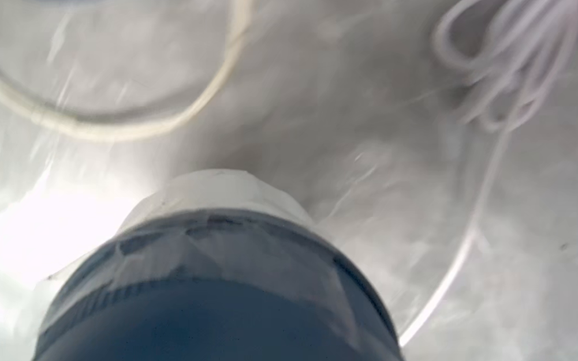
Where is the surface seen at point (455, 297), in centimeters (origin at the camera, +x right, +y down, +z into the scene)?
(7.7, 5.3, 21.0)

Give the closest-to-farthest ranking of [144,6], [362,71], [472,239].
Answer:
1. [144,6]
2. [362,71]
3. [472,239]

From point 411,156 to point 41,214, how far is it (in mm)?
179

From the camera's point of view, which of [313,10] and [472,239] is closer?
[313,10]

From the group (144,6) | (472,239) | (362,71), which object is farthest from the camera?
(472,239)

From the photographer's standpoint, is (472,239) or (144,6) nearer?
(144,6)

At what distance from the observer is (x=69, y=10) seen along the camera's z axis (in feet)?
0.52

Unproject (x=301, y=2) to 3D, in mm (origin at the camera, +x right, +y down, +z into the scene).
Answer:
(4, -71, 172)

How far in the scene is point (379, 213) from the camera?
0.20 metres

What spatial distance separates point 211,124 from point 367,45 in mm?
74

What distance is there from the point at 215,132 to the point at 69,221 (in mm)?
85

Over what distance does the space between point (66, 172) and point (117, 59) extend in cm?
5.7

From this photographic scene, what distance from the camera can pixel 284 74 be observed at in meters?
0.18

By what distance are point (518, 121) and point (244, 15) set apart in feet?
0.42

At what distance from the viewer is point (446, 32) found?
184 mm

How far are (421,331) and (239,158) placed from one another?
0.12 metres

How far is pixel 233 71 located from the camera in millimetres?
173

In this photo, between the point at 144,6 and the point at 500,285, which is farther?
the point at 500,285

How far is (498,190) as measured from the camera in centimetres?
20.2

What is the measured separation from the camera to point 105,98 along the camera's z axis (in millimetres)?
167

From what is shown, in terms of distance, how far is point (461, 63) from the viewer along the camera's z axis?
0.19 meters

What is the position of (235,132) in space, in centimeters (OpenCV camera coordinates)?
(-2.6, -2.1, 17.9)

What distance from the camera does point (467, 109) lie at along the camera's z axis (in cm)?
19.2
